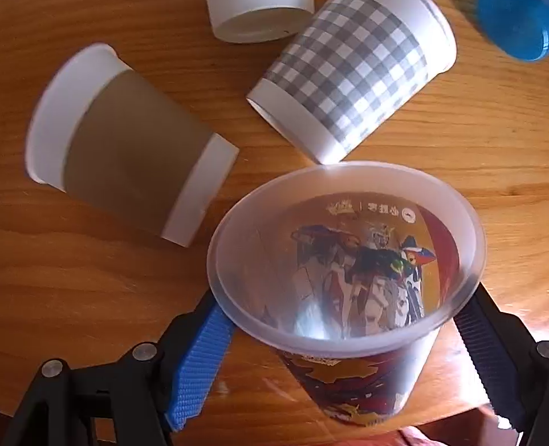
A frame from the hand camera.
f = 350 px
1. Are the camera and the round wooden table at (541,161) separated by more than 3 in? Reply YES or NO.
YES.
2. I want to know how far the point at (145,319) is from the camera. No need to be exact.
8 in.
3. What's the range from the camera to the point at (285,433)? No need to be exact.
8 in.
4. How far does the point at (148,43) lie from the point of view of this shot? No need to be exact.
7 in.
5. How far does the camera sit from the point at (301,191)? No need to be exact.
5 in.
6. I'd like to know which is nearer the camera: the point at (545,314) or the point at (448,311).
The point at (448,311).
